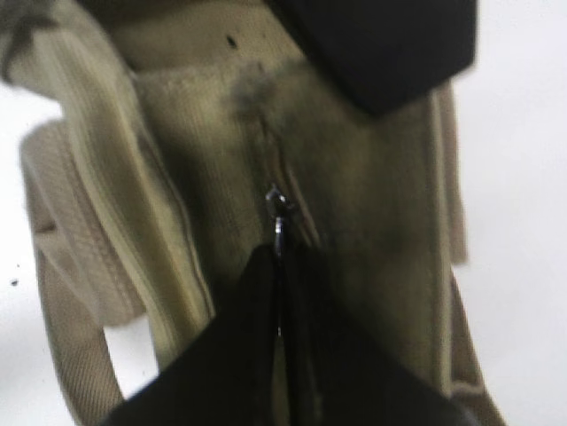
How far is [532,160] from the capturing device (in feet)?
0.972

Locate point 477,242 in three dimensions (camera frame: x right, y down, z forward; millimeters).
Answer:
(129, 31, 294)

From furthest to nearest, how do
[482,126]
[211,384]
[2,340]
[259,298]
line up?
1. [482,126]
2. [2,340]
3. [259,298]
4. [211,384]

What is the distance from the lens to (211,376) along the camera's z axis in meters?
0.067

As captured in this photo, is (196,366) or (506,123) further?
(506,123)

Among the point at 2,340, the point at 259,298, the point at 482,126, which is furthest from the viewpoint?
the point at 482,126

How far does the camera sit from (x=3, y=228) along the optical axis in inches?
9.19

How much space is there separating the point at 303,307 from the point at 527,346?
280 millimetres

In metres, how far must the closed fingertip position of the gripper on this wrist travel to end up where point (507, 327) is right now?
0.242

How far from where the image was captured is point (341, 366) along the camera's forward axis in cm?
6.9

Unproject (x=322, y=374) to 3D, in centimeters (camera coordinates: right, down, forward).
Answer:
(0.6, 2.7, 6.7)

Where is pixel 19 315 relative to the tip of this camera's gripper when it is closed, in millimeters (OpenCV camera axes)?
(-149, 41, 125)

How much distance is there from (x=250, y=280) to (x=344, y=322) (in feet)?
0.085

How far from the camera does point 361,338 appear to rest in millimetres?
78

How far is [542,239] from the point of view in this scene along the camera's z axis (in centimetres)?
30.2

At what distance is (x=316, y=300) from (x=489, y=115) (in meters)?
0.245

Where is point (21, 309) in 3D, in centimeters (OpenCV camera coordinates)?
(-14.8, 6.3, 24.6)

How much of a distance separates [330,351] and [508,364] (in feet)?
0.926

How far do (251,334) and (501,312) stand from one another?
27.2cm

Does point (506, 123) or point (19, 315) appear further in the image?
point (506, 123)

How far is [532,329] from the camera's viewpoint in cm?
30.2

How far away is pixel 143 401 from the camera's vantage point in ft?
0.198

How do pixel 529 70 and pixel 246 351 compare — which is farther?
pixel 529 70

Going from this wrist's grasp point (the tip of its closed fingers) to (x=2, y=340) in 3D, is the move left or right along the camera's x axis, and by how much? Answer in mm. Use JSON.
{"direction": "left", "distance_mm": 158}

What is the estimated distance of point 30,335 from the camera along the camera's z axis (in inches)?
9.79

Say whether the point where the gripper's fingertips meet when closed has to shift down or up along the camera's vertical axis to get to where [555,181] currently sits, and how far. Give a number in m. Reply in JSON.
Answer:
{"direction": "up", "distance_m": 0.036}

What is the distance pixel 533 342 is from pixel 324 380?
0.298 m
